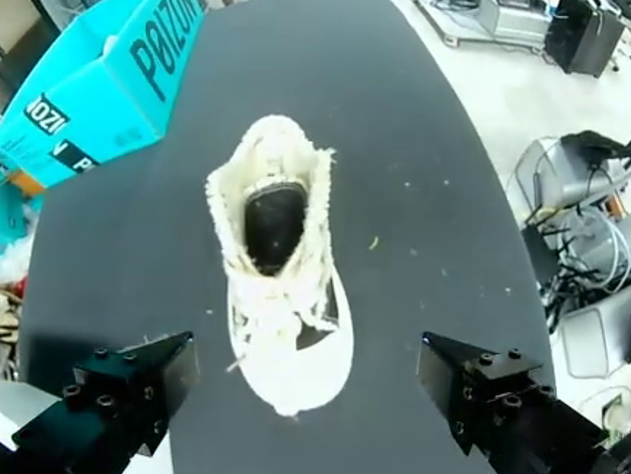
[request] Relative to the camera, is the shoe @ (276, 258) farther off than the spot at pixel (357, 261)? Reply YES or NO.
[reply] NO
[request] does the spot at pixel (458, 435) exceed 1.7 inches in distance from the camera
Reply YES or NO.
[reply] YES
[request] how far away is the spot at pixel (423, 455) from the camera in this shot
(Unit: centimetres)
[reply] Close to 20 centimetres.
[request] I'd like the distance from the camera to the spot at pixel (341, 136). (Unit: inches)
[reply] Approximately 13 inches.
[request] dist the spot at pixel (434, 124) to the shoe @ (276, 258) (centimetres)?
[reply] Looks like 25 centimetres.
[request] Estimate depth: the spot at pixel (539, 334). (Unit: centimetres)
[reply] Roughly 22 centimetres from the viewpoint.
